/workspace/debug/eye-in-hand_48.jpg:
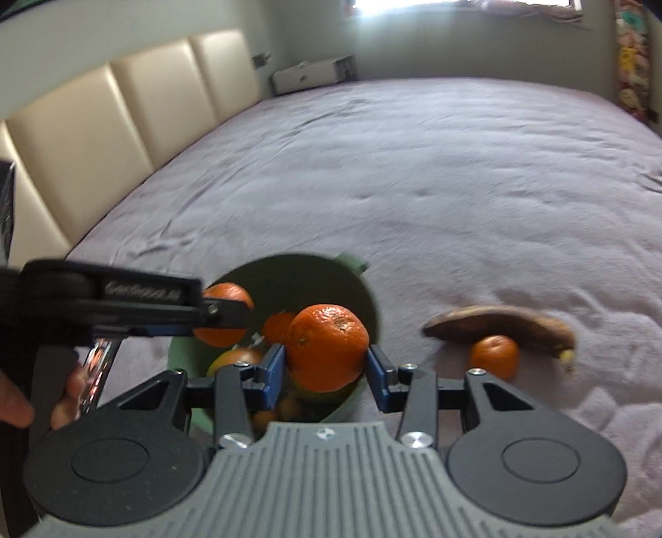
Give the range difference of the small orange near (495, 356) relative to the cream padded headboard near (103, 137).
about -58.3 centimetres
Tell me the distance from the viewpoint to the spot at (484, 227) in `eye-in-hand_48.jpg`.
about 38.7 centimetres
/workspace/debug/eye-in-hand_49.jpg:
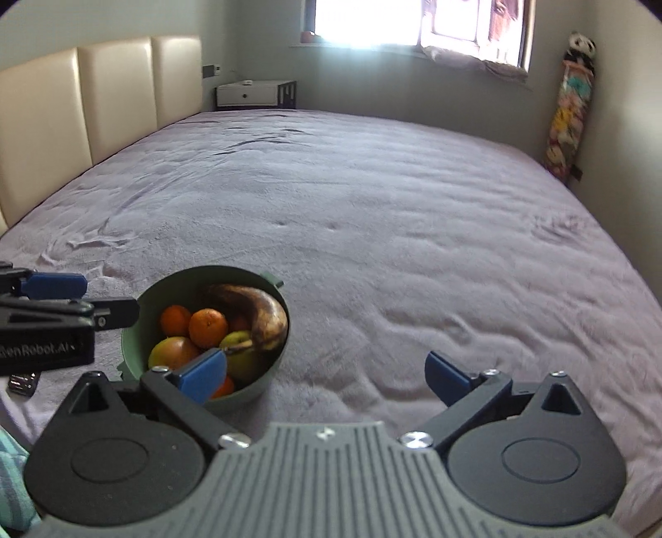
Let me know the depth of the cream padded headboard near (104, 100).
about 86.1 centimetres
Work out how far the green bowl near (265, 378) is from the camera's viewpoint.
about 28.6 centimetres
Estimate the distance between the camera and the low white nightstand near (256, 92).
about 177.8 centimetres
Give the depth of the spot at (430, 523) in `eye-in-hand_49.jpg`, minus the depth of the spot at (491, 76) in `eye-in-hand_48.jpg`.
-150.2 centimetres
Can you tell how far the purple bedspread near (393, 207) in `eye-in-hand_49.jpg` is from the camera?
about 68.5 centimetres
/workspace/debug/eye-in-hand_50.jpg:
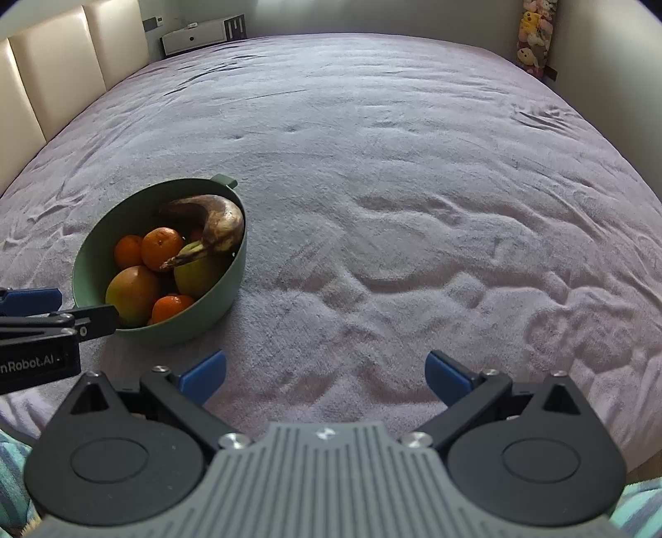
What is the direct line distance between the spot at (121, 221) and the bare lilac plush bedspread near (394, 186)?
about 34.7 centimetres
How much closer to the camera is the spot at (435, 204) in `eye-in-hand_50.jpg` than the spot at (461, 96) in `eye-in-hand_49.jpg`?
144.8 centimetres
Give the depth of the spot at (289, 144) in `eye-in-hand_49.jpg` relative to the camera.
about 102.5 centimetres
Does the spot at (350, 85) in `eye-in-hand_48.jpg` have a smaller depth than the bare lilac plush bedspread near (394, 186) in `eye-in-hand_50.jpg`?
no
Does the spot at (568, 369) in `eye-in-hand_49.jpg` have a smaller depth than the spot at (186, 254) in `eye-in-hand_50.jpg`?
no
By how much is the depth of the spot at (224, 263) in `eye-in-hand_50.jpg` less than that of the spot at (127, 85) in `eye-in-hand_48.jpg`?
56.4 centimetres
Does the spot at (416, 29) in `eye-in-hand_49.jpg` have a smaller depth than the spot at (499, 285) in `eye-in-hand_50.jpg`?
no
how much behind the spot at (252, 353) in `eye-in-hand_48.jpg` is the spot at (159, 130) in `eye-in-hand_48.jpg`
about 75.5 centimetres
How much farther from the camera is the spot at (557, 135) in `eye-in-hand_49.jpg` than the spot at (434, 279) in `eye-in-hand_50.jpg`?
138.2 centimetres
